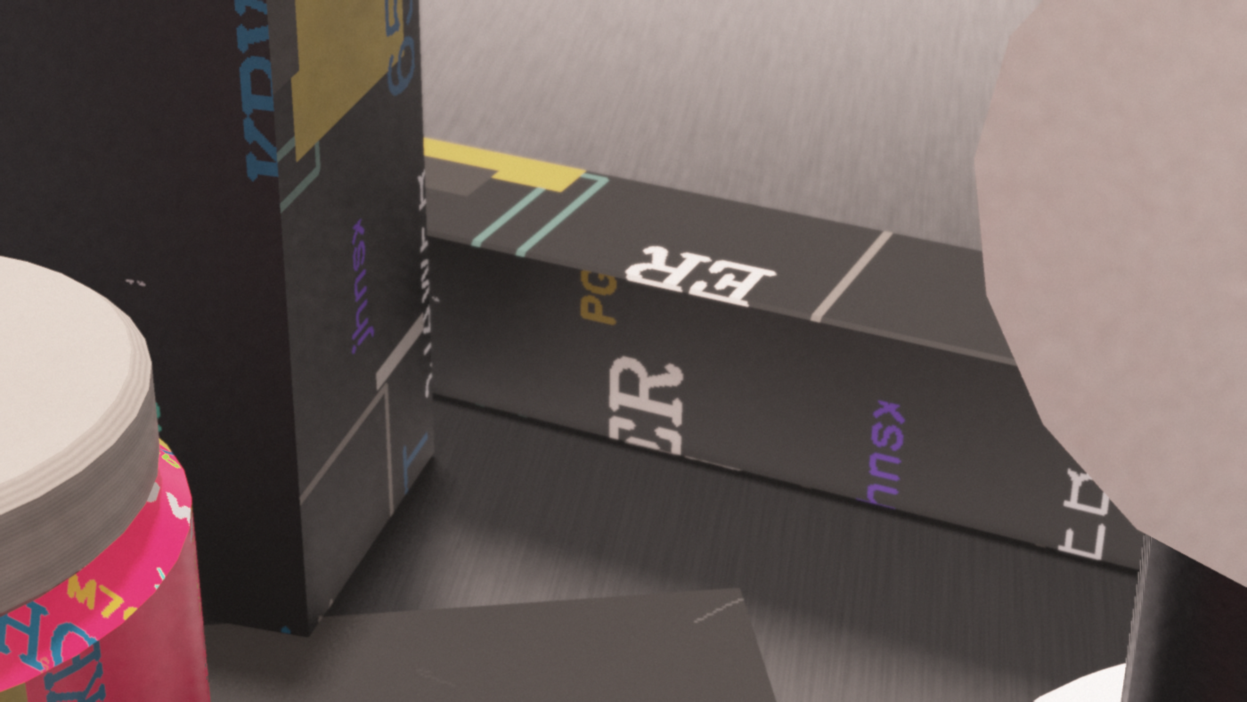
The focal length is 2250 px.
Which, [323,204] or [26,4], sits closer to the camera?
[26,4]

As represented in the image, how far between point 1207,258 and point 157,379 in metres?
0.20

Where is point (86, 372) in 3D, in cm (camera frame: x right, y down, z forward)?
(-5.8, 0.2, 24.3)

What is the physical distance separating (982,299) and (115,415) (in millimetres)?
224

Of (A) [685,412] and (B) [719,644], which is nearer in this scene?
(B) [719,644]

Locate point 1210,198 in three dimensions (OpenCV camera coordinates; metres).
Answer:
(0.059, -0.015, 0.227)

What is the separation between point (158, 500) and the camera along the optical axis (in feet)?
0.83

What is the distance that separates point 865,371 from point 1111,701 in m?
0.11

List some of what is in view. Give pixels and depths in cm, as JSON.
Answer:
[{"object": "box", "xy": [747, 345], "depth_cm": 42.7}]

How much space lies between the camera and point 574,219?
1.490ft

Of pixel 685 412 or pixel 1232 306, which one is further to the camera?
pixel 685 412

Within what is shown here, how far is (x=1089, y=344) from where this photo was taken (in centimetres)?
24.6

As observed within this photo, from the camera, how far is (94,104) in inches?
13.83

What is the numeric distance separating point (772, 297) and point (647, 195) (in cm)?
5.1

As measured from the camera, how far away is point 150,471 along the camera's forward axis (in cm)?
24.6

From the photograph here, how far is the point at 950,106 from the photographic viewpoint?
608mm

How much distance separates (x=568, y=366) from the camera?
0.45 metres

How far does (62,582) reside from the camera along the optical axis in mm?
234
